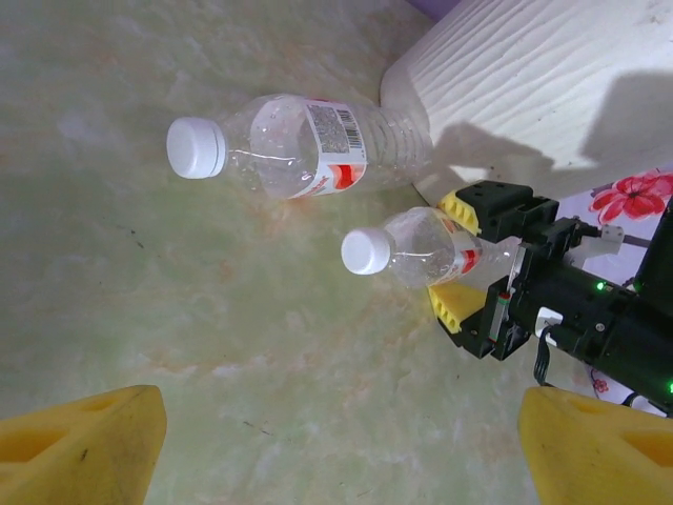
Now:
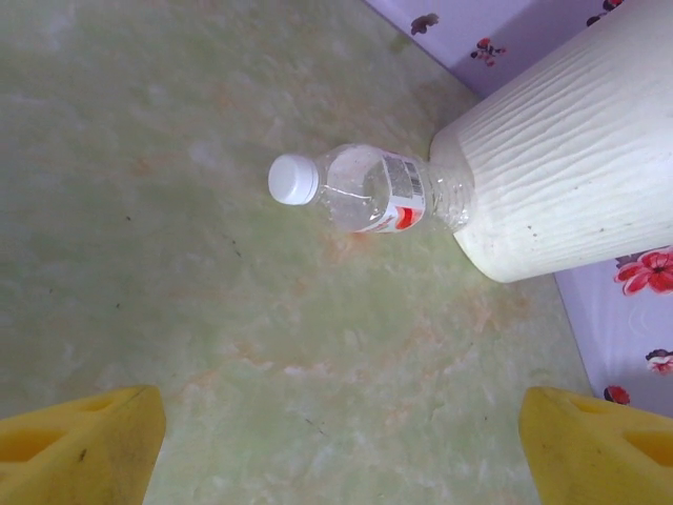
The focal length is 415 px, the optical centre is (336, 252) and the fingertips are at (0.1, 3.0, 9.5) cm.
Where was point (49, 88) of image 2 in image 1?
out of view
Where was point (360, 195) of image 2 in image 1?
[281, 156]
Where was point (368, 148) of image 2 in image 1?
[288, 99]
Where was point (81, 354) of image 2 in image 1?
out of view
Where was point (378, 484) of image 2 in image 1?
[337, 473]
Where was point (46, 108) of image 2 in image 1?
out of view
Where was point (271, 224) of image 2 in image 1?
[182, 203]
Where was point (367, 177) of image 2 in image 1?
[288, 134]
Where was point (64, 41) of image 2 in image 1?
out of view
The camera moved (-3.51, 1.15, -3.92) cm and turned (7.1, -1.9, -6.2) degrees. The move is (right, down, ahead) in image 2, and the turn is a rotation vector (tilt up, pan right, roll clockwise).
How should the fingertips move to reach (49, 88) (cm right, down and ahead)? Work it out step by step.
In image 1: out of view, so can't triangulate
Estimated depth ~ 21.1 cm
Right of the camera ~ -14.8 cm
Down from the camera ~ -8.4 cm
Offset = (right, down, depth) - fingertips = (-14.8, -8.4, 21.1) - (0.1, 3.0, 9.5) = (-14.9, -11.4, 11.6) cm
Between the fingers? no
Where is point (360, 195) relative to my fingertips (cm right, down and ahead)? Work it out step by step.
In image 1: (281, 156)
Lens distortion: small
Without the rotation = (281, 156) rotated by (-7.1, 1.9, 6.2) degrees = (304, 205)
Disparity in x = 304 - 360 = -56 px
Pixels from centre = 304 - 336 = -32 px
Depth = (focal length * move right - pixels from centre * move ahead) / disparity = (415 * (-3.51) - (-32) * (-3.92)) / (-56) = (-1456.65 - 125.44) / (-56) = -1582.09 / (-56) = 28.3 cm
Right of the camera = (x - centre x) * depth / focal length = (360 - 336) * 28.3 / 415 = 1.6 cm
Down from the camera = (y - centre y) * depth / focal length = (195 - 252) * 28.3 / 415 = -3.9 cm
Offset = (right, down, depth) - fingertips = (1.6, -3.9, 28.3) - (0.1, 3.0, 9.5) = (1.5, -6.9, 18.8) cm
Between the fingers? no
